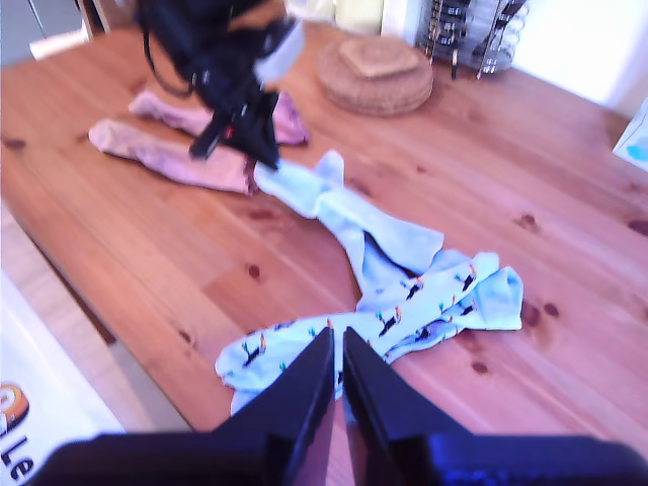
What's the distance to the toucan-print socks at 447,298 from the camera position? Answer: 17.0in
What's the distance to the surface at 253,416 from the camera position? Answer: 3.3in
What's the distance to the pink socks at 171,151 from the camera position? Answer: 22.8in
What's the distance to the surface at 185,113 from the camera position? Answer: 25.2in
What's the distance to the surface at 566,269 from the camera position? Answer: 20.0in
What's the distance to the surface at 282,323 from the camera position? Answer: 16.2in
